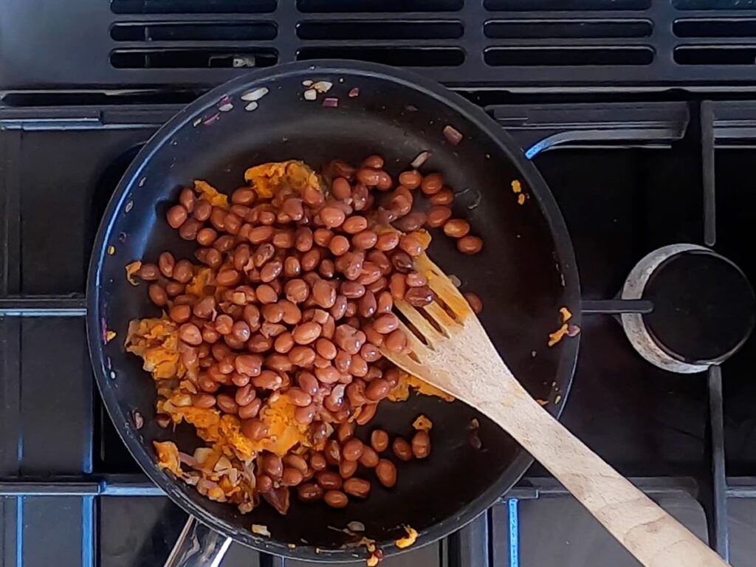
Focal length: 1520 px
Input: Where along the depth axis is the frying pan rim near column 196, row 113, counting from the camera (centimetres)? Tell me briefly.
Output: Roughly 84.4 centimeters.
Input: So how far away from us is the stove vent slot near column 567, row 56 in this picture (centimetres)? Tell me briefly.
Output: Roughly 90.8 centimeters.
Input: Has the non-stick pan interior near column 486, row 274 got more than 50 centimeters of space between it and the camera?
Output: yep
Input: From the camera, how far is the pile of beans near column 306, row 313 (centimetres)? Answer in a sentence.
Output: It's roughly 87.7 centimeters from the lens.
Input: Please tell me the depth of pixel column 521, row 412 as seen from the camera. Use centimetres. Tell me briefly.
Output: 83.9 centimeters from the camera.
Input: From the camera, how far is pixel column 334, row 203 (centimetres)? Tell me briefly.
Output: Around 88.8 centimeters.
